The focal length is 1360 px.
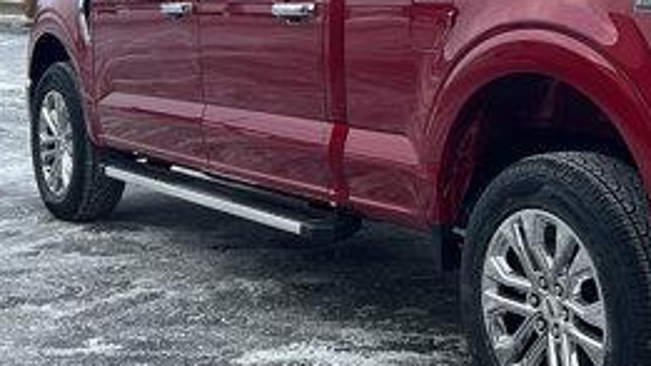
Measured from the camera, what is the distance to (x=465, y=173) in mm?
4318

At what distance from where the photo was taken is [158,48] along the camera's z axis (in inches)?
236

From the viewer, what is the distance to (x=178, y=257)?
6.46 m

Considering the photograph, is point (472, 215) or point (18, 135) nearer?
point (472, 215)

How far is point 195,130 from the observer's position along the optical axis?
18.9 feet

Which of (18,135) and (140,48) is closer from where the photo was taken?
(140,48)

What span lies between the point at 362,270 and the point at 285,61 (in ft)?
4.78

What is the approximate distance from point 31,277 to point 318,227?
5.99 feet

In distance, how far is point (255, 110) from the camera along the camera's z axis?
5272mm

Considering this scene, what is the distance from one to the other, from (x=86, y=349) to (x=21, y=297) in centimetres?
89

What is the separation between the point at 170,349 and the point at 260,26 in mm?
1239

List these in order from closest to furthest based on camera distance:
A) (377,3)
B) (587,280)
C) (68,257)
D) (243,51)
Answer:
(587,280) < (377,3) < (243,51) < (68,257)

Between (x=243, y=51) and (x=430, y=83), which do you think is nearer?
(x=430, y=83)

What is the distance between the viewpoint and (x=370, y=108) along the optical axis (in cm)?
459

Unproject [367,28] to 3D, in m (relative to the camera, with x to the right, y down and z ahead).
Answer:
(0.14, -0.52, 4.51)

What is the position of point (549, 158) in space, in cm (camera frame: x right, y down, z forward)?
(64, -7, 382)

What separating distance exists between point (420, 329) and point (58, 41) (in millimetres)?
3015

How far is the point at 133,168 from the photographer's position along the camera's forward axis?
6.47 m

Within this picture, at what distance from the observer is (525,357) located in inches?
156

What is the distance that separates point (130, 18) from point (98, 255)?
115cm

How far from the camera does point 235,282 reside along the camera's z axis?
5964mm

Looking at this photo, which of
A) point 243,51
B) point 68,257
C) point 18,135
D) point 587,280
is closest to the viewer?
point 587,280

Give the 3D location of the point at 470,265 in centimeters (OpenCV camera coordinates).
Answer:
(44, 25, 410)
